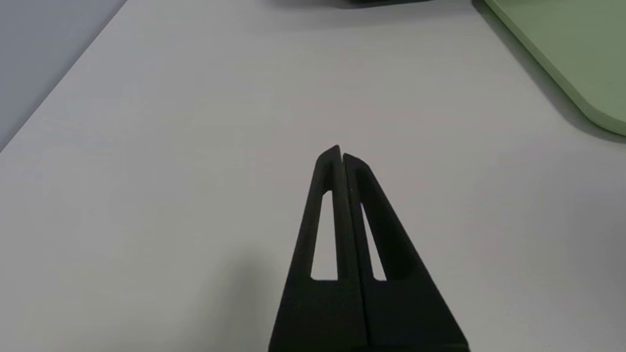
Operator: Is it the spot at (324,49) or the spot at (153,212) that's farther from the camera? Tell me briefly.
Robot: That's the spot at (324,49).
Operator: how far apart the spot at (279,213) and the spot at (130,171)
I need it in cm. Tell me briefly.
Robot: 11.6 centimeters
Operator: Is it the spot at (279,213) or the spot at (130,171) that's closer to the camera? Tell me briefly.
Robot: Should be the spot at (279,213).
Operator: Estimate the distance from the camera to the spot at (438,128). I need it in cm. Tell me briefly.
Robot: I'd say 27.1 centimeters.
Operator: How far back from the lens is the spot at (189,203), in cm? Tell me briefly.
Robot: Approximately 23.8 centimeters.
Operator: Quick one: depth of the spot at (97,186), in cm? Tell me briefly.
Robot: It's about 25.5 centimeters away.
